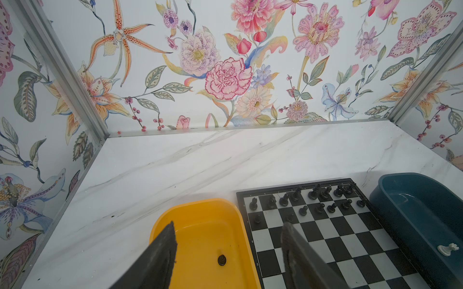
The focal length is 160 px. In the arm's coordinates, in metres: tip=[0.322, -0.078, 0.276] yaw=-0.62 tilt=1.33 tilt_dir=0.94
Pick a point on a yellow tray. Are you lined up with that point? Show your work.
Yellow tray: pixel (200, 207)
Spot straight below the gripper: below the image
Offset right in the image ≈ -0.046 m
Offset up in the image ≈ 0.131 m
Image right, in the arm's axes = (cos(yaw), sin(yaw)) = (cos(-0.62), sin(-0.62)) = (0.814, -0.581)
Image up, in the arm's axes = (-sin(yaw), cos(yaw)) = (0.581, 0.814)
Move = offset right × image right + offset up × image up = -0.046 × (0.814, -0.581) + 0.131 × (0.581, 0.814) = (0.039, 0.133) m
Target = tip + move = (0.322, -0.078) + (0.039, 0.133) = (0.361, 0.055) m
Length of the move = √(0.039² + 0.133²) = 0.139 m
Lined up (within 0.02 m)? 0.139 ≥ 0.02, so no
